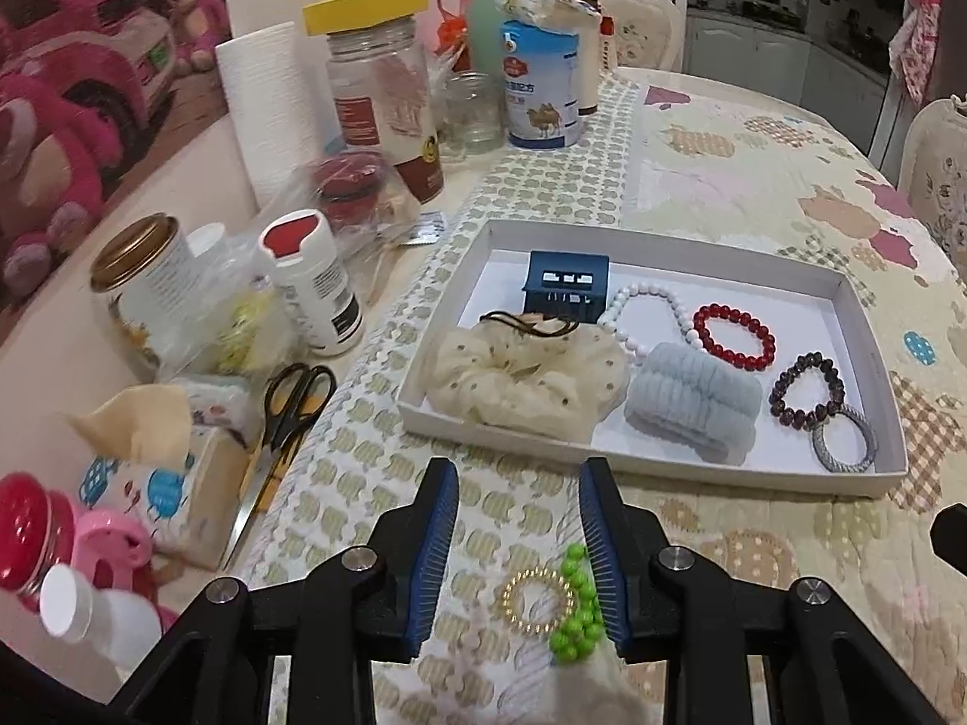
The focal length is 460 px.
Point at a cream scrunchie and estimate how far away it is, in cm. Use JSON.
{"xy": [521, 378], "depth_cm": 28.1}
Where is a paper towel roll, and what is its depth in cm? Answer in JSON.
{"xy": [268, 107], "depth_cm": 33.9}
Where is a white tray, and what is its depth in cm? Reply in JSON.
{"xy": [806, 326], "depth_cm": 34.1}
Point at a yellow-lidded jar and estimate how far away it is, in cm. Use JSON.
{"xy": [381, 88], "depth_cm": 38.8}
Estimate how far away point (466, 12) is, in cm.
59.5
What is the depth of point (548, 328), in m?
0.309
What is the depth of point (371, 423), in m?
0.297
